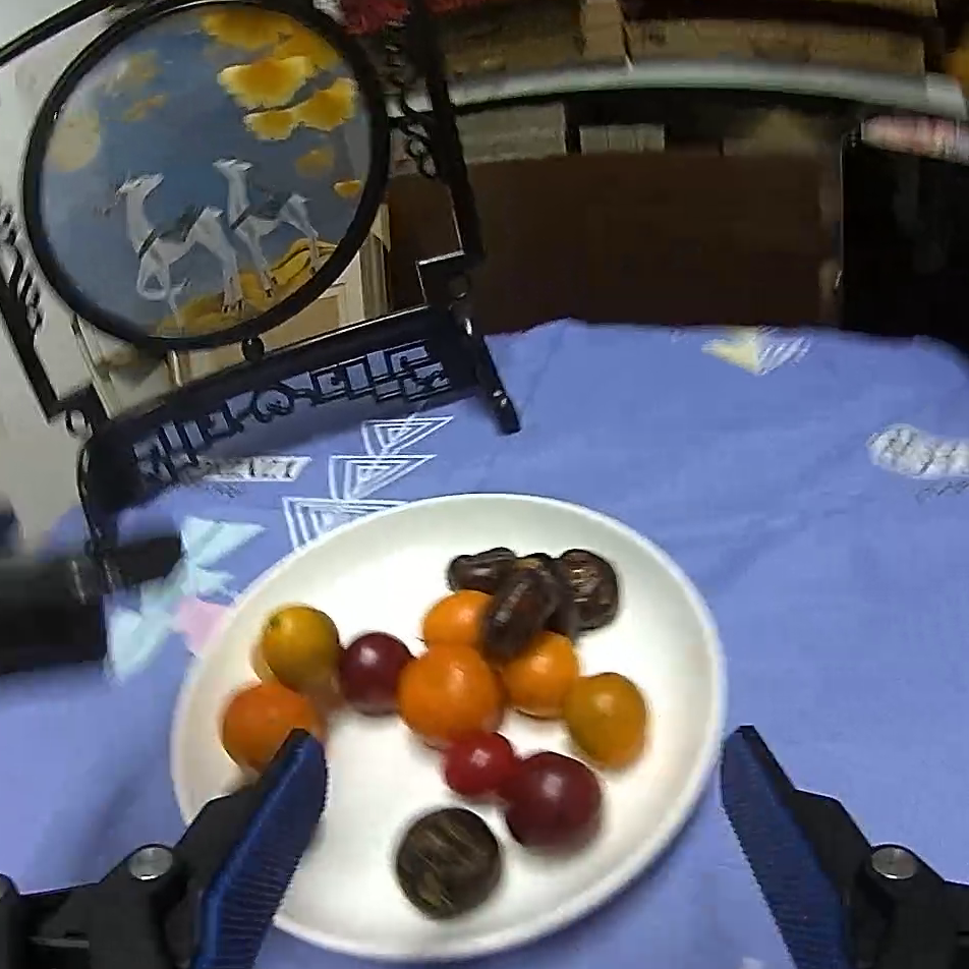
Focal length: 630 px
Operator: If objects were handed over in order from the top of the image to the bottom, which of the dark brown fruit seen at <446, 864> or the orange fruit seen at <451, 694> would be handed over last?
Robot: The dark brown fruit
Operator: Ranking the objects by how close they appear to the image's bottom edge, closest first, does the orange fruit seen at <451, 694> rank above the dark brown fruit seen at <446, 864>?
Robot: No
